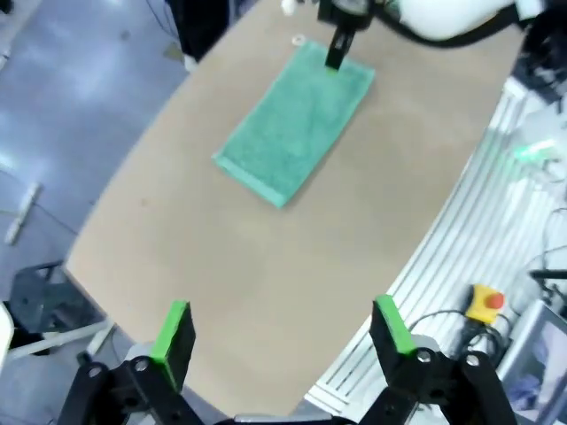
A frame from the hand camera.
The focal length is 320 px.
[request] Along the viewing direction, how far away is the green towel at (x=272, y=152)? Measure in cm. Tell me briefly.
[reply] Around 61.6 centimeters.
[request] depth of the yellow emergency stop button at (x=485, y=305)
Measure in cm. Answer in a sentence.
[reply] It's 61.3 centimeters away.
